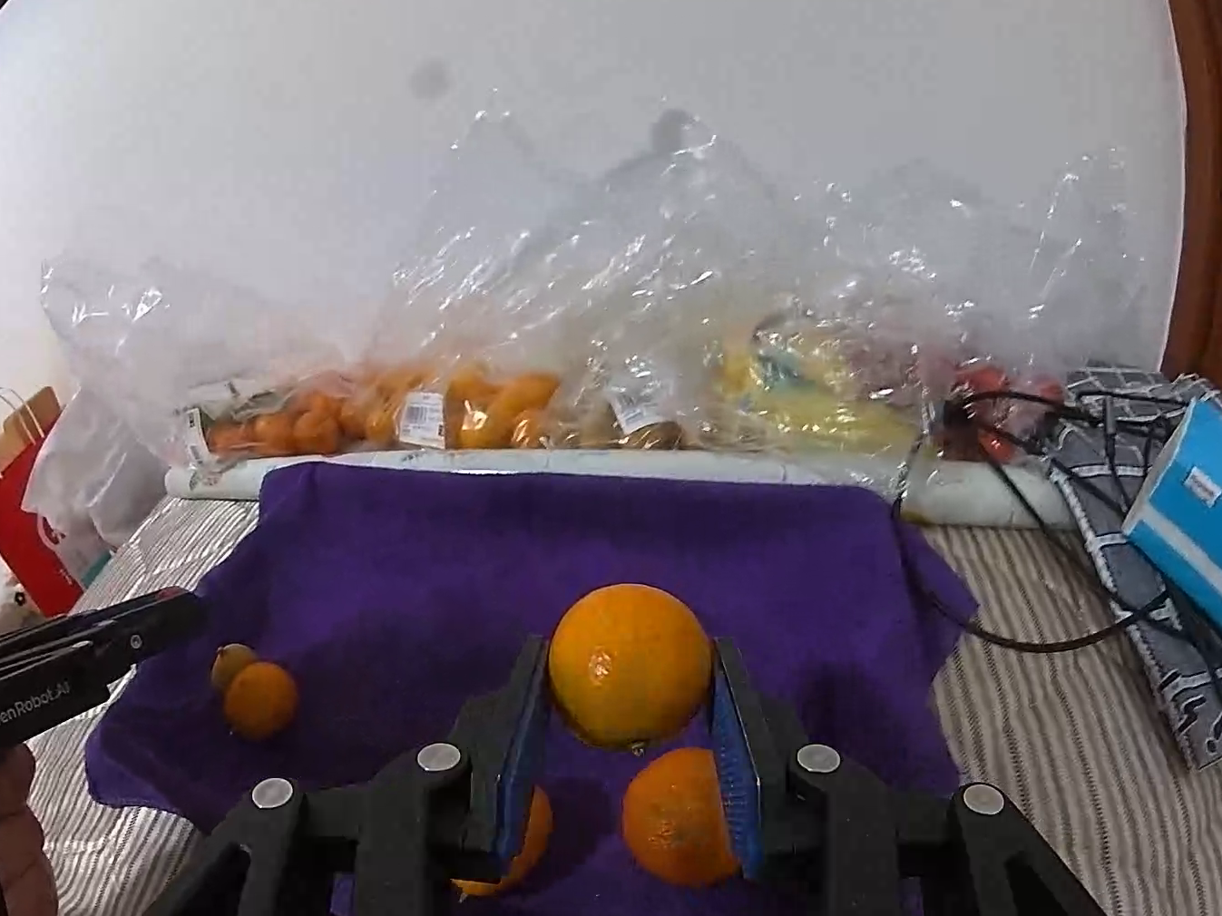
Prompt: Is there a large round orange in view? (yes/no)
Response: yes

